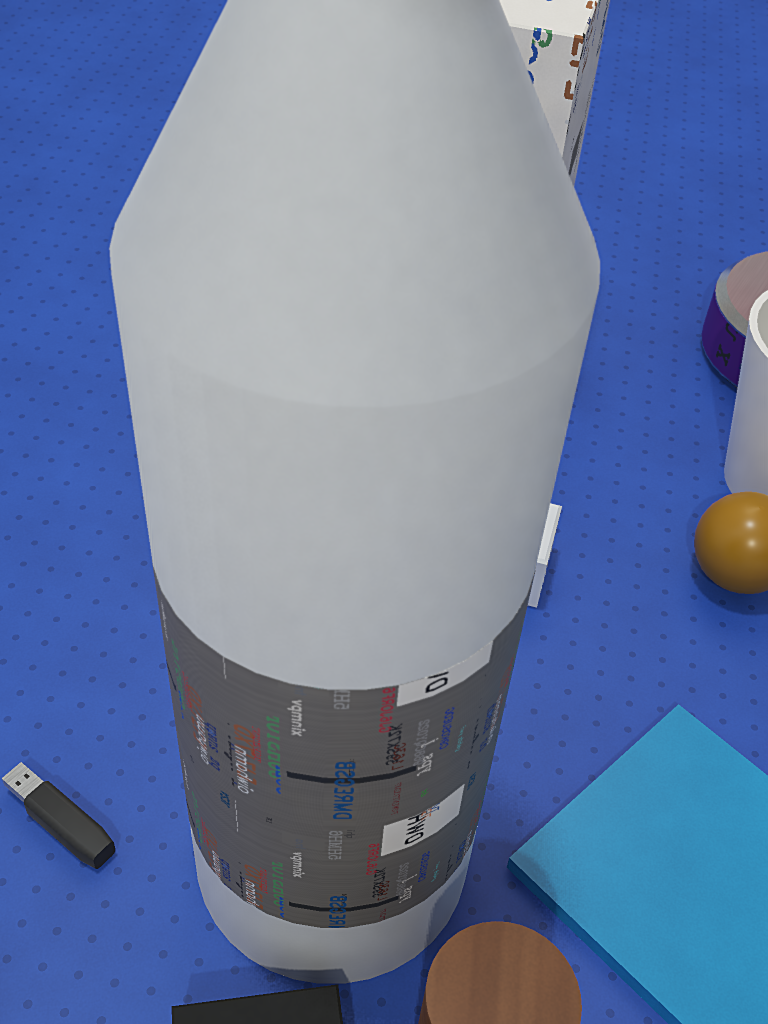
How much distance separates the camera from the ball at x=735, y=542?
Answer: 440 millimeters.
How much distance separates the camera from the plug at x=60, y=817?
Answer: 374 millimeters.
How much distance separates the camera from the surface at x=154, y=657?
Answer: 430 millimeters.
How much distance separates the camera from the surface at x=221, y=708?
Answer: 260 millimeters.
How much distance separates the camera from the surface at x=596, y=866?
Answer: 376 millimeters.
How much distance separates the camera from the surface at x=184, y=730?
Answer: 290 millimeters.
